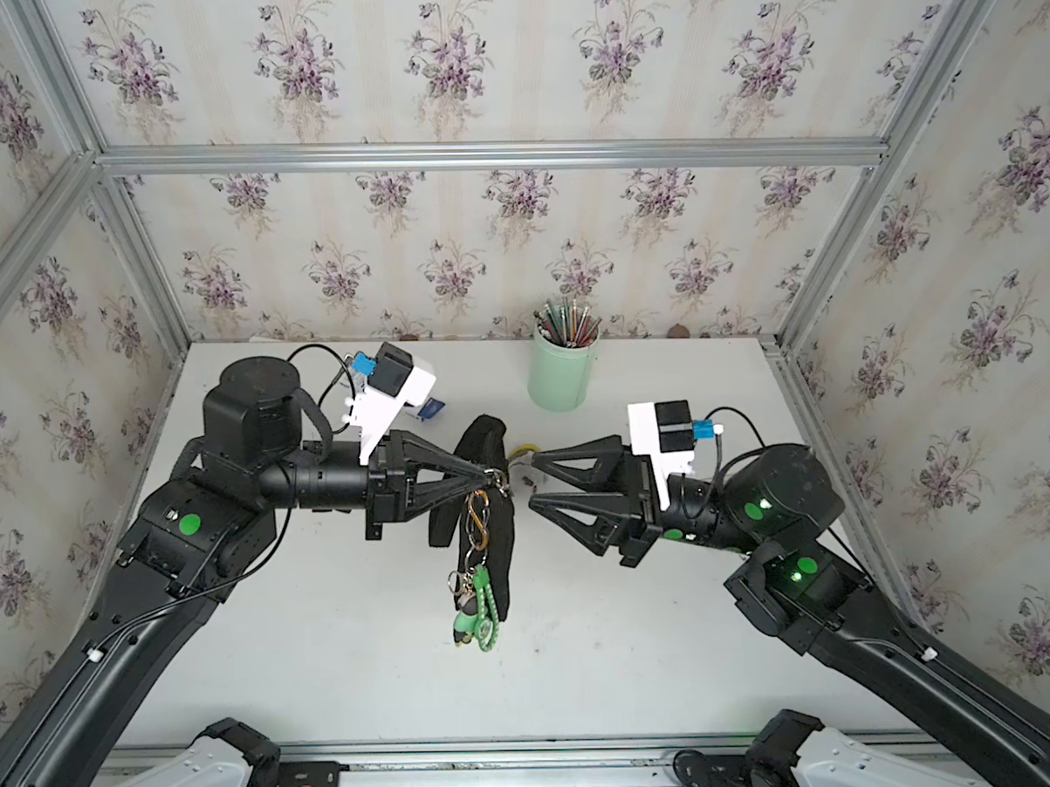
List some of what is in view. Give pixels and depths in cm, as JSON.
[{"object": "coloured pencils bunch", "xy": [570, 325], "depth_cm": 107.3}, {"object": "green pencil cup", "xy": [559, 381], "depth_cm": 111.8}, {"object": "aluminium frame profile", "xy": [710, 147], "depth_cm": 96.4}]
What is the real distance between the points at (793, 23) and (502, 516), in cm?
79.0
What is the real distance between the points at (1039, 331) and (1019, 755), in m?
0.57
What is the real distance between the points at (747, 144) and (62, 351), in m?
1.06
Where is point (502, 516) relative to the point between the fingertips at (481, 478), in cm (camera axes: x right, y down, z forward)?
1.9, 3.5, 1.4
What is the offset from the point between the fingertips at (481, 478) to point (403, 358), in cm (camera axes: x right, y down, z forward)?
-6.2, -10.1, -5.8
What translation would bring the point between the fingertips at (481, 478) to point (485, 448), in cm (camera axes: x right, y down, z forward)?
0.9, -1.2, 17.1
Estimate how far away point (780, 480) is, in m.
0.48
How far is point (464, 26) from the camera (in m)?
0.86
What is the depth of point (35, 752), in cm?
38.3
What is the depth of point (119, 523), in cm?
103.4
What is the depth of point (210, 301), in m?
1.21
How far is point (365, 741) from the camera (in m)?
0.80
